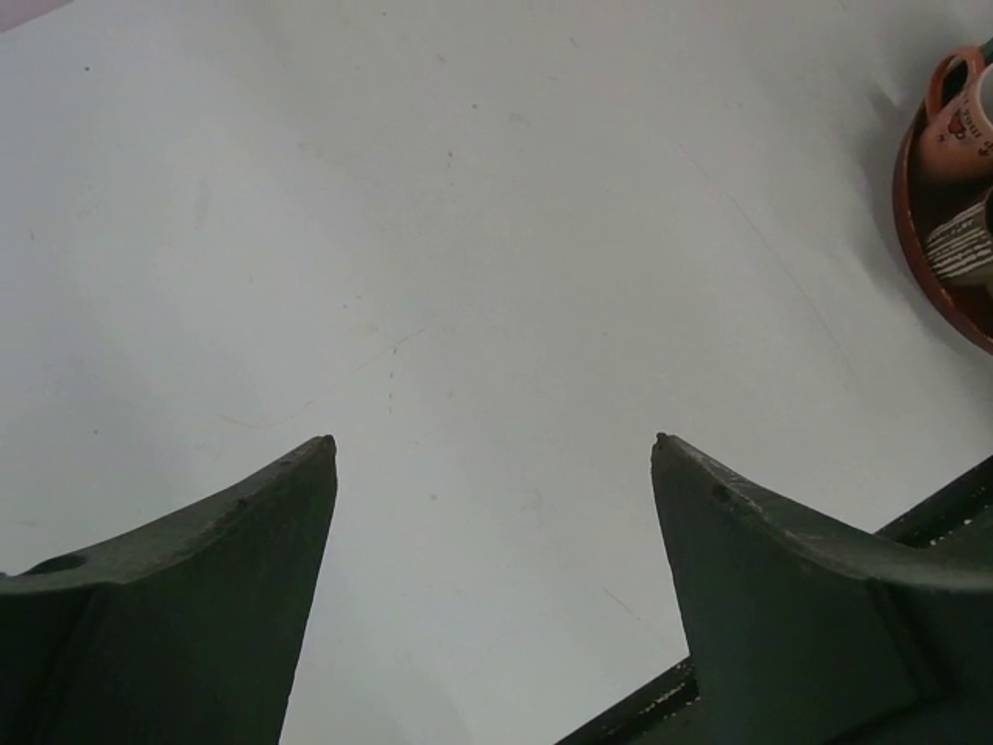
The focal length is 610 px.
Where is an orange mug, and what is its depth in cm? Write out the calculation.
Pixel: (956, 138)
Edge pixels: (954, 51), (954, 180)
Size in the image = 180 - 51 = 129 px
True size ≈ 9.6 cm
Distance from the camera = focal length * true size / size in the image = 610 * 9.6 / 129 = 45.4 cm
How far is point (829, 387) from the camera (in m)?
0.476
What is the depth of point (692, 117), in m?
0.507
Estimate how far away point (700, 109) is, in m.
0.509
